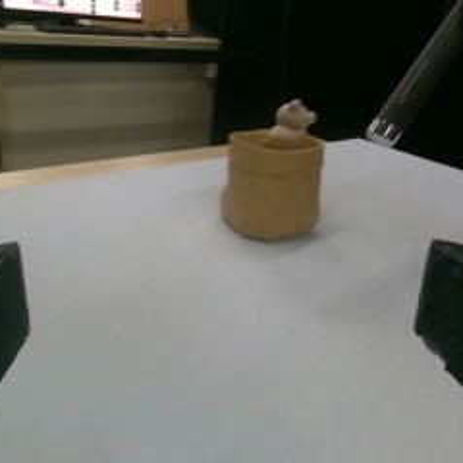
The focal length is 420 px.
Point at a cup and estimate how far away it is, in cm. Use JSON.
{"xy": [272, 190], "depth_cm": 32.2}
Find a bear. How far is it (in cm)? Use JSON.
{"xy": [292, 122], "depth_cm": 34.8}
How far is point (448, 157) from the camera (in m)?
0.97
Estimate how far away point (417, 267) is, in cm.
32.6
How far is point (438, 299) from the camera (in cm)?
8.6
